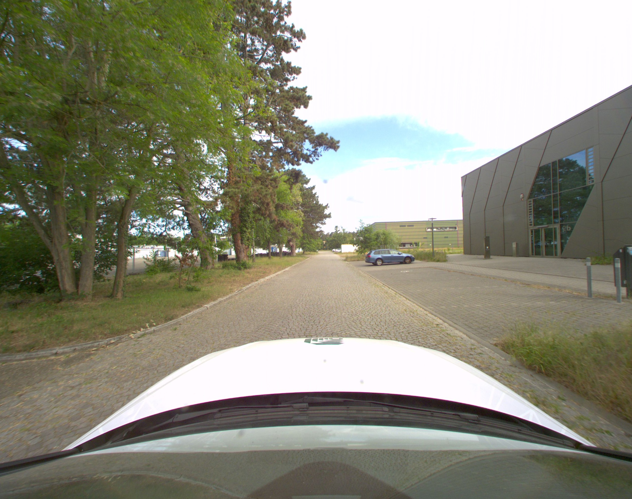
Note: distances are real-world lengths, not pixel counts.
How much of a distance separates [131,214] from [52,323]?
4126 millimetres

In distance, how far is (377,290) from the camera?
30.0 ft

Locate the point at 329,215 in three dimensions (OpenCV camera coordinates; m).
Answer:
(1.82, -6.28, 46.07)

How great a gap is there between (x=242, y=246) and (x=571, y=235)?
76.4 feet

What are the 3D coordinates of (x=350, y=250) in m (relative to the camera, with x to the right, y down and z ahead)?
(8.80, 0.76, 70.14)

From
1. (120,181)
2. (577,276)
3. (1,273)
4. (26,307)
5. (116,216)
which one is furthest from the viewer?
(577,276)

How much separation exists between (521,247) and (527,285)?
54.8ft

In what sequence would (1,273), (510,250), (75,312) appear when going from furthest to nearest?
(510,250), (1,273), (75,312)

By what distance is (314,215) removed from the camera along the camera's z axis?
37028mm

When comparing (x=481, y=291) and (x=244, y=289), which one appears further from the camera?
(x=244, y=289)

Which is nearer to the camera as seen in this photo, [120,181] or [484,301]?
[120,181]

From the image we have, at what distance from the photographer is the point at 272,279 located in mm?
13253

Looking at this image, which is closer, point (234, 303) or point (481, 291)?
point (234, 303)

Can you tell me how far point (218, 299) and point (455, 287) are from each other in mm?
8583

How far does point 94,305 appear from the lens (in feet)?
20.7

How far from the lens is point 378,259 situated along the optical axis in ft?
70.6

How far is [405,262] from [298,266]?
10378 mm

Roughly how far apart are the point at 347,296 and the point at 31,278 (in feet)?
30.4

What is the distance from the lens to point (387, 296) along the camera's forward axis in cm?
779

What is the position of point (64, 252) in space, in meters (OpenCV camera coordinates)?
(-6.99, 0.11, 6.45)

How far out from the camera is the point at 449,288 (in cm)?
893

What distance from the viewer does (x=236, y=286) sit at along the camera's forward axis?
1020cm

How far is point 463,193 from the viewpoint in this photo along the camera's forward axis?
30215 mm
